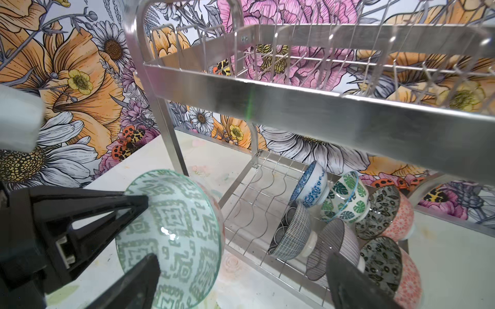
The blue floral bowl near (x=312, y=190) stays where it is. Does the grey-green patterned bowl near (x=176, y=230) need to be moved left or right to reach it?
right
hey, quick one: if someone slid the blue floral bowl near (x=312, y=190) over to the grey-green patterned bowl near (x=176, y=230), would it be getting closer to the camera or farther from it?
closer
